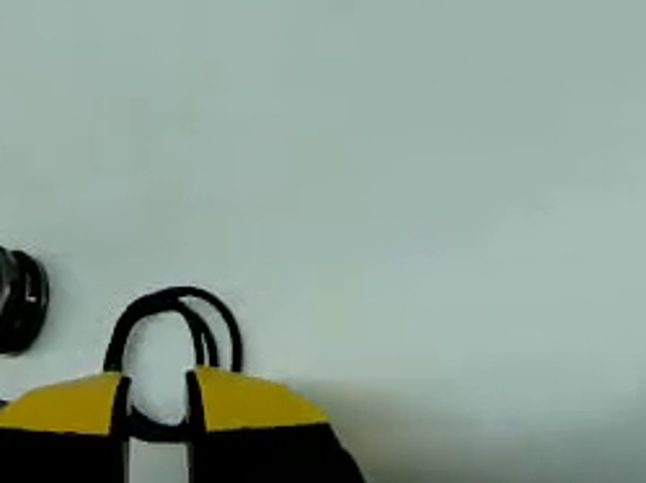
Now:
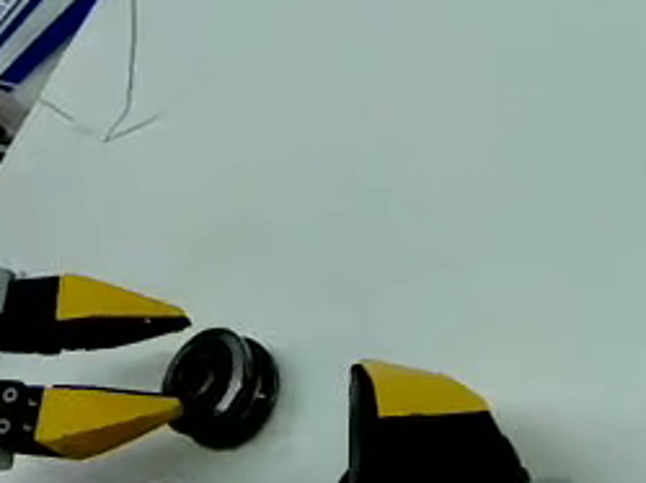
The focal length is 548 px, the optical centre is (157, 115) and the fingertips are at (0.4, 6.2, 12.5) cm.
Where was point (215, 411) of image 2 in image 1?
out of view
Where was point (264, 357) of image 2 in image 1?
[29, 263]
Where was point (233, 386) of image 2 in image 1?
[3, 292]
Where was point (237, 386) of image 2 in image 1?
[6, 291]
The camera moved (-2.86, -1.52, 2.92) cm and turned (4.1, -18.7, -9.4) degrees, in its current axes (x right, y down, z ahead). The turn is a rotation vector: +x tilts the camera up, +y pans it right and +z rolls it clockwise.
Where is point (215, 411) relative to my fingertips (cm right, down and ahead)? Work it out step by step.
In image 1: out of view, so can't triangulate
Estimated depth ≈ 15.8 cm
Right of the camera ≈ 1.9 cm
Down from the camera ≈ 9.6 cm
From the fingertips = (right, down, depth) - fingertips = (1.9, 9.6, 15.8) - (0.4, 6.2, 12.5) = (1.5, 3.4, 3.3) cm
Between the fingers? no
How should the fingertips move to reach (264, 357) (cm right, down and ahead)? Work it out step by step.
In image 1: (29, 263)
Lens distortion: too large to triangulate
Estimated depth ≈ 17.4 cm
Right of the camera ≈ 3.7 cm
Down from the camera ≈ 8.4 cm
From the fingertips = (right, down, depth) - fingertips = (3.7, 8.4, 17.4) - (0.4, 6.2, 12.5) = (3.3, 2.2, 4.9) cm
Between the fingers? no
